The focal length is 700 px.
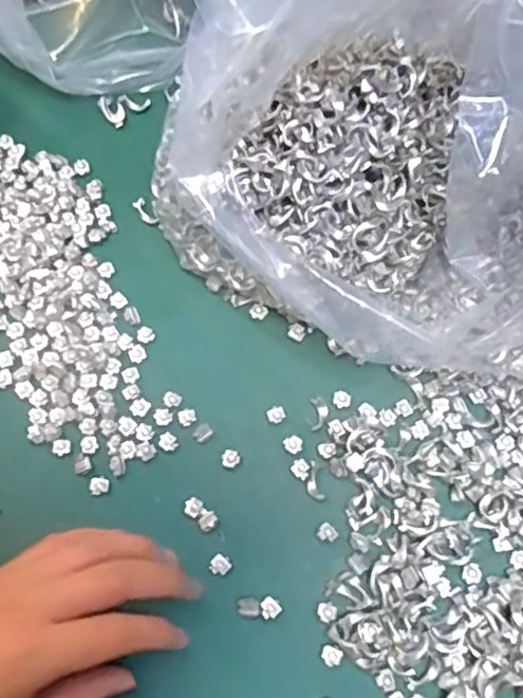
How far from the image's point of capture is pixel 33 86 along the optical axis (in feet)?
1.429

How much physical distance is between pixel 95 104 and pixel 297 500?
277 millimetres

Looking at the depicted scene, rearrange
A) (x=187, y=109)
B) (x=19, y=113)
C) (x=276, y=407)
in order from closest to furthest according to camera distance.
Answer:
(x=187, y=109), (x=276, y=407), (x=19, y=113)

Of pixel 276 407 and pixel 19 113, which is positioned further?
pixel 19 113

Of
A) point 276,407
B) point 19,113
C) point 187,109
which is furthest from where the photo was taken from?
point 19,113

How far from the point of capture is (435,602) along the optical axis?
340mm

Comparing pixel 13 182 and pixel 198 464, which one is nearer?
pixel 198 464

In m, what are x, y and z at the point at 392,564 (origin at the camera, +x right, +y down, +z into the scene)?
(0.064, 0.105, 0.346)

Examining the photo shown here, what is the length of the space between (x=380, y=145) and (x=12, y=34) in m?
0.225

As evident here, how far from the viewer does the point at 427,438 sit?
37.7 cm

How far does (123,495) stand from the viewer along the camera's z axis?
35.0 centimetres

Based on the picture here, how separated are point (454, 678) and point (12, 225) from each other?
1.085 feet

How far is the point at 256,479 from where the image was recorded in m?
0.359

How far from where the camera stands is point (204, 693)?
31.9 cm

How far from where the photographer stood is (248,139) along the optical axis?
375 mm

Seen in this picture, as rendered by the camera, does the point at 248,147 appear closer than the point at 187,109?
No

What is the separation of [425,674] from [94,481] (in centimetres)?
18.2

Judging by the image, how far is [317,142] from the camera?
0.372m

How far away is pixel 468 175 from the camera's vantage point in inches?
15.49

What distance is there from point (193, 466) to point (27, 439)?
3.43 inches

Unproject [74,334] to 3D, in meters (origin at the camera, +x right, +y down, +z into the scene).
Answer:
(-0.103, -0.008, 0.379)

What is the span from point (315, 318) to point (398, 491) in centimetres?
10.4

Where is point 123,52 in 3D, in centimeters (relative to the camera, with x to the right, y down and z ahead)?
(-8.8, -18.8, 44.1)
